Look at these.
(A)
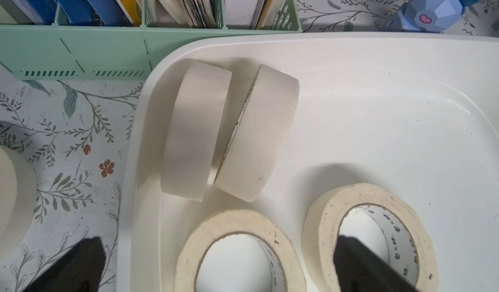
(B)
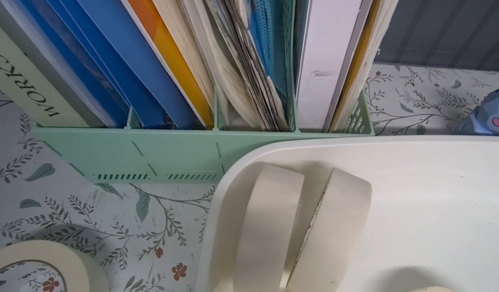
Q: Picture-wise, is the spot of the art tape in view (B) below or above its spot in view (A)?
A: Below
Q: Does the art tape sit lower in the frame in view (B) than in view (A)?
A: Yes
